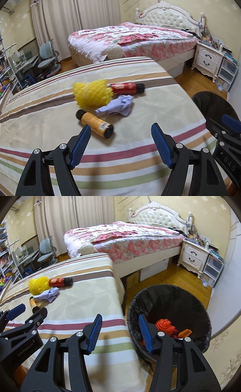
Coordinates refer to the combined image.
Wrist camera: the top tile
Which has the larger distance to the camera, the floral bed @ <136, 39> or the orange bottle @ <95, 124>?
the floral bed
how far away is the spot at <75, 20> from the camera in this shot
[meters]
approx. 1.790 meters
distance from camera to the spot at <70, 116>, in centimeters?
approx. 17.8 centimeters
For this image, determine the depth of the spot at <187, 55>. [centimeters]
approx. 114.6 centimeters
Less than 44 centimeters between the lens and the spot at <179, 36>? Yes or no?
no
